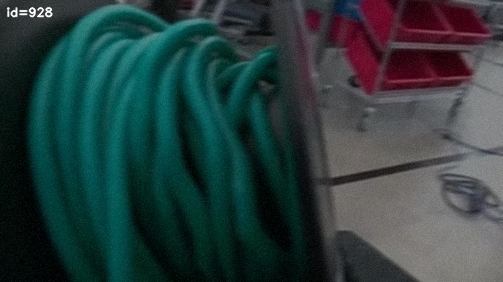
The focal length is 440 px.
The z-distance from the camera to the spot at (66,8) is 9.5 centimeters.
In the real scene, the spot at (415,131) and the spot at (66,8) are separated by 322.0 centimeters, point to point.
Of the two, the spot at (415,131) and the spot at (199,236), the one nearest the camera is the spot at (199,236).
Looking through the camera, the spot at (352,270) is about 7.9 centimeters away.
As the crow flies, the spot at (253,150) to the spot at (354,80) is 318.3 centimeters.
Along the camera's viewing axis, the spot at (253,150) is 8.4 centimeters out.
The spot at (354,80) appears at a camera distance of 314.3 centimeters.
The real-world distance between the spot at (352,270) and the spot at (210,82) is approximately 4.5 centimeters.
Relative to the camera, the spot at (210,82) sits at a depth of 8.6 centimeters.
